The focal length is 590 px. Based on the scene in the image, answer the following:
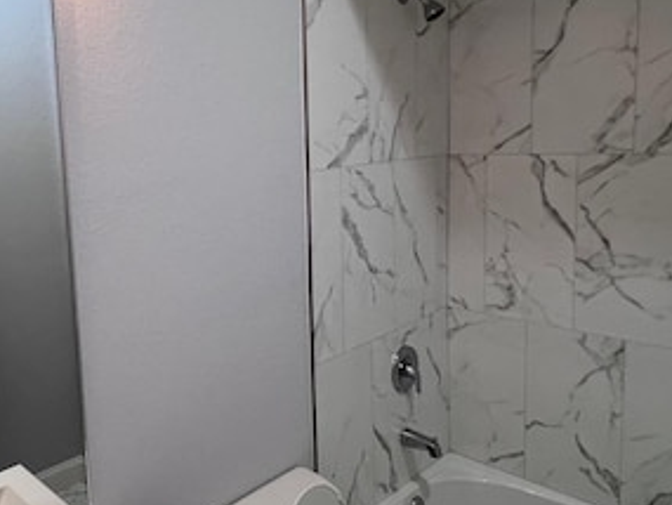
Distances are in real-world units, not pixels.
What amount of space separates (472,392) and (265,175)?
127 cm

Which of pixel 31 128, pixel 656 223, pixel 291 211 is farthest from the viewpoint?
pixel 656 223

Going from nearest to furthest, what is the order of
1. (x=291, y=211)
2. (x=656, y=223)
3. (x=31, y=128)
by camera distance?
(x=31, y=128), (x=291, y=211), (x=656, y=223)

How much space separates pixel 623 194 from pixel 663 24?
478 millimetres

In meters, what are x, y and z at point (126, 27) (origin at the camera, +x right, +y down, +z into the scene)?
(-0.43, -0.46, 1.11)

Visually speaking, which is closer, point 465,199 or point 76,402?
point 76,402

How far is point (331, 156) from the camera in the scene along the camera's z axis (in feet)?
5.56

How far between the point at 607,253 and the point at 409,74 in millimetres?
797

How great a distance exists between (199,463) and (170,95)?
0.87m

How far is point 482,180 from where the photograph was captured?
7.13ft

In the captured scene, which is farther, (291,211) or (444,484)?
(444,484)

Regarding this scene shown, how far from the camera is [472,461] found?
2.40 metres

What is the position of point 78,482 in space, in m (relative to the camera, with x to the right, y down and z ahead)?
(-0.53, 0.47, 1.17)

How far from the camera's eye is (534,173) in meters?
2.08

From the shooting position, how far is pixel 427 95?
206cm

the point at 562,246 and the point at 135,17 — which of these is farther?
the point at 562,246

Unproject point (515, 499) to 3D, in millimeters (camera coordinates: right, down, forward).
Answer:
(555, 816, 2289)

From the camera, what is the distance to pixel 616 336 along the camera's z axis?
2054 mm

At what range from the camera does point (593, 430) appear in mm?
2150

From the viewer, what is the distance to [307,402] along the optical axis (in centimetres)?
176

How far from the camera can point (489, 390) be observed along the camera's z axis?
2.32 metres

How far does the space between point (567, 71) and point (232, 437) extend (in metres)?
1.46

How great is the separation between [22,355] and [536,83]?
1712 mm
